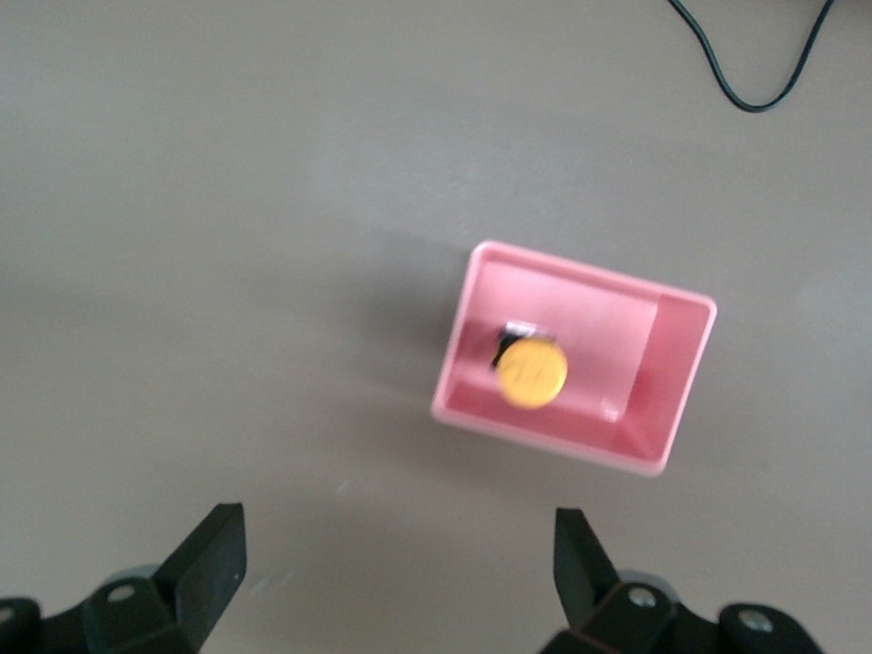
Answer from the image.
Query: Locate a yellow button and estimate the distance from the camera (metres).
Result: (529, 372), 0.31 metres
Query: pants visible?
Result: no
